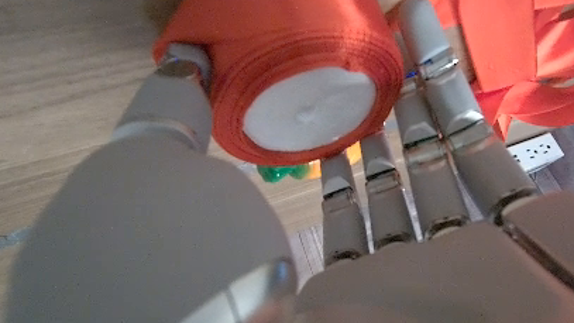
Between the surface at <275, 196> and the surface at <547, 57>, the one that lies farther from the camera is the surface at <275, 196>.
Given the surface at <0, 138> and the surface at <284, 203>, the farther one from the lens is the surface at <284, 203>.
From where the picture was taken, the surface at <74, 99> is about 14 cm away.
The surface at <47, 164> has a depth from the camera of 17 cm.
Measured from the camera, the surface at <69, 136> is 16 cm away.
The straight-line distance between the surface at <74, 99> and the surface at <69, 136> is 2 cm.
